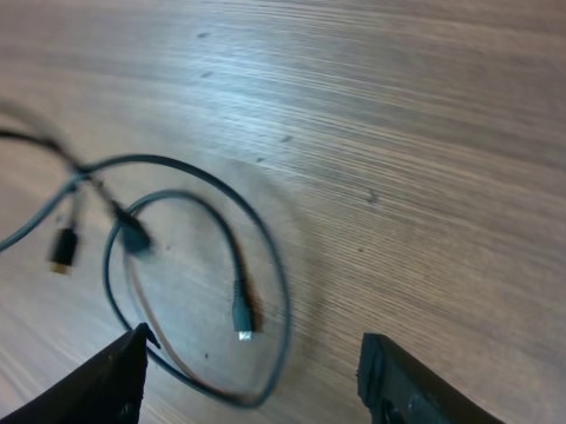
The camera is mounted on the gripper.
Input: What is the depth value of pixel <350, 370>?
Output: about 26.6 centimetres
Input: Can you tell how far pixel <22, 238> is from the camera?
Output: about 39.1 centimetres
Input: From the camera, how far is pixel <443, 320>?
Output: about 24.0 centimetres
